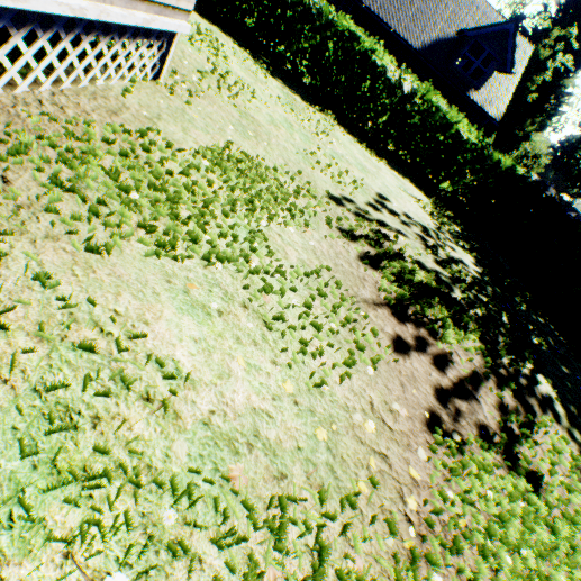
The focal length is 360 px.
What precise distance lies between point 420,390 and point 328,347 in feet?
4.13

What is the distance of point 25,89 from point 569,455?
756cm

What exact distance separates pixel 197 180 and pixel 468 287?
566 cm

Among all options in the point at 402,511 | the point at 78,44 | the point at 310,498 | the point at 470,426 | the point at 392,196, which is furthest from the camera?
the point at 392,196

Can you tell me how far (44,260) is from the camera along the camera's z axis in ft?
7.38

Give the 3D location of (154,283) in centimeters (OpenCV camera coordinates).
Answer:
(-102, -5, 269)

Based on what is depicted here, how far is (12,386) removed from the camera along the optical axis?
174 centimetres

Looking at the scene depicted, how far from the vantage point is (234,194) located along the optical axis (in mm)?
4515

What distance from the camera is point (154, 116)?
479cm

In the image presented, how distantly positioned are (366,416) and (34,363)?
2381 millimetres

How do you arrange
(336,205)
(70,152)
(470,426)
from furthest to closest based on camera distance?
(336,205)
(470,426)
(70,152)

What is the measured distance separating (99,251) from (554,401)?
670 cm

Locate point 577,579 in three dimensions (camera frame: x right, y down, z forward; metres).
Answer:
(2.36, 2.37, 2.97)

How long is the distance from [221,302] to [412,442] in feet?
6.64

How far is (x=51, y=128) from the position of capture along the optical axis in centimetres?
338

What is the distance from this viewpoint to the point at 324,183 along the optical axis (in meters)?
6.99

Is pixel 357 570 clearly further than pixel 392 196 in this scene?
No

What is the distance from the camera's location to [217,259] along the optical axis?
3354 millimetres

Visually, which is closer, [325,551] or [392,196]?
[325,551]

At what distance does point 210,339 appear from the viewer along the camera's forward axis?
2.65 m

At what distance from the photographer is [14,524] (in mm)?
1462

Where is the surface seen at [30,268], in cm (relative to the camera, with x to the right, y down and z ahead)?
(-156, -14, 216)
